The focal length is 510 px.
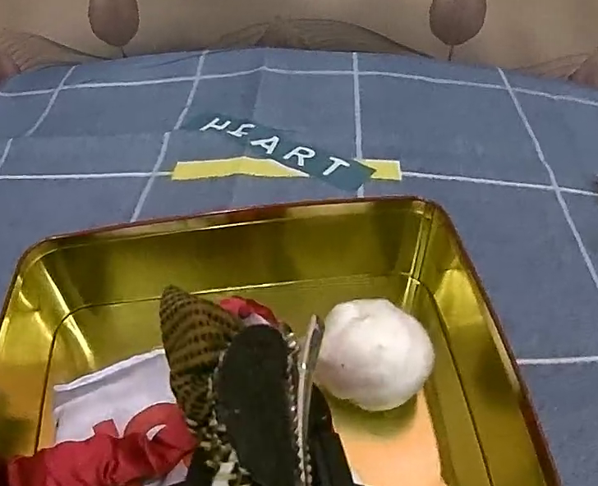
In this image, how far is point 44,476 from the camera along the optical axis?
13.5 centimetres

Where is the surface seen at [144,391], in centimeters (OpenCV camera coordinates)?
(-5.6, 5.3, 17.2)

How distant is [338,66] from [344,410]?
0.285m

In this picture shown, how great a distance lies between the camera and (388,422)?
7.15 inches

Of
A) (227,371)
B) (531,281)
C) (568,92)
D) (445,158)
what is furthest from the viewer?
(568,92)

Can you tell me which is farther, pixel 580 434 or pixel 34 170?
pixel 34 170

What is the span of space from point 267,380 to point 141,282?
0.410 feet

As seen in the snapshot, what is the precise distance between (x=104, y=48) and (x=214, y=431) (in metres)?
0.408

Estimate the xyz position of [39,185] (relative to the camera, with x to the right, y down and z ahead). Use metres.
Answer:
(-0.167, -0.042, 0.297)

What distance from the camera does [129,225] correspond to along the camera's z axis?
0.196m

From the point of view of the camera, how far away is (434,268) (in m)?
0.204

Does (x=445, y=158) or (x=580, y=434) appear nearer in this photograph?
(x=580, y=434)

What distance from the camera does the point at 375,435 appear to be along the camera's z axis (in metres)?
0.178

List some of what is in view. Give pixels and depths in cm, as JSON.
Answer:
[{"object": "white printed cloth", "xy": [117, 401], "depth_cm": 16.7}, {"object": "white fluffy ball", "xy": [376, 356], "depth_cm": 17.1}, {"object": "crumpled red cloth", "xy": [101, 467], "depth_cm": 13.7}, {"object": "gold tin", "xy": [497, 353], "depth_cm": 15.2}]

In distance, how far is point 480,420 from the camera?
0.547 feet

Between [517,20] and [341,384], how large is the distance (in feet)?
1.186

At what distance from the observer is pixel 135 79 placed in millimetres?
387

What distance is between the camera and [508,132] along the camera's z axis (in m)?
0.327
